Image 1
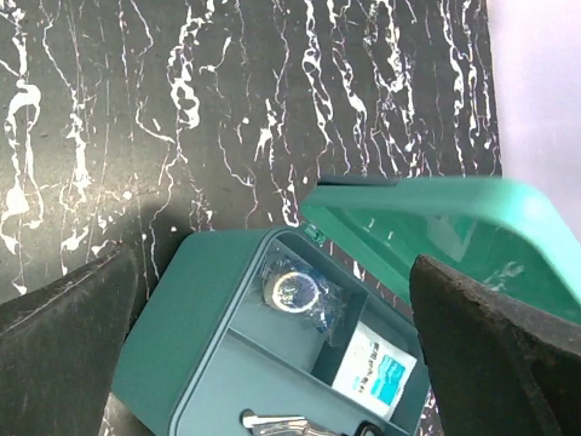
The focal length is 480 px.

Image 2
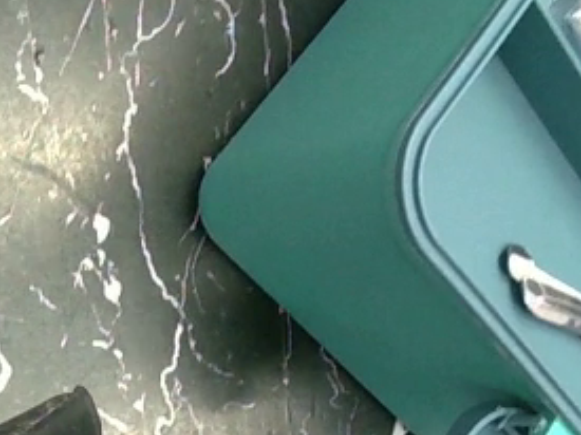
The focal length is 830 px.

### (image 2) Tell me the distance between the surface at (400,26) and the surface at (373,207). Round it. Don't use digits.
Three inches

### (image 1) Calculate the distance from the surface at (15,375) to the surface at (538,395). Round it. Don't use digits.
Three inches

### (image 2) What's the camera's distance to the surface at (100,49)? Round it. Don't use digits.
Twelve inches

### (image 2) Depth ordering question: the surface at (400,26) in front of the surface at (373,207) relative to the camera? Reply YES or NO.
NO

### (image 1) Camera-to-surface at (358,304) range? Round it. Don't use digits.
Fourteen inches

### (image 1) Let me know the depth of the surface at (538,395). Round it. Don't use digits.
Three inches

